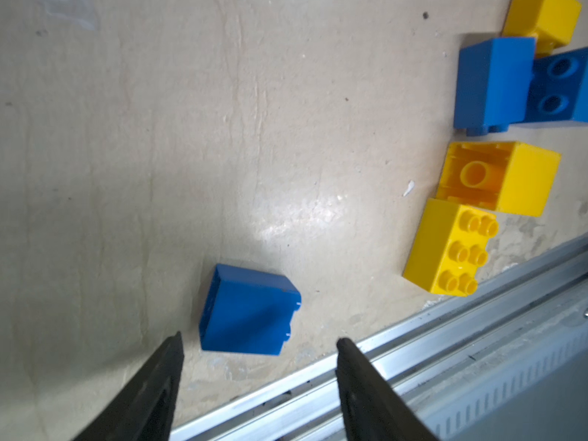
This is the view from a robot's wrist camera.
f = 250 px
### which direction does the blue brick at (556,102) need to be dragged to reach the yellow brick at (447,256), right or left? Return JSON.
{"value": "left"}

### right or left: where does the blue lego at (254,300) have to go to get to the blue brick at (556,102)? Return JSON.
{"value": "right"}

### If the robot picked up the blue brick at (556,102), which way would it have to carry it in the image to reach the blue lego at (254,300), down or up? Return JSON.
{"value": "down"}

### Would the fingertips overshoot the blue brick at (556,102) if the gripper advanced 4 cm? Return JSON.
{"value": false}

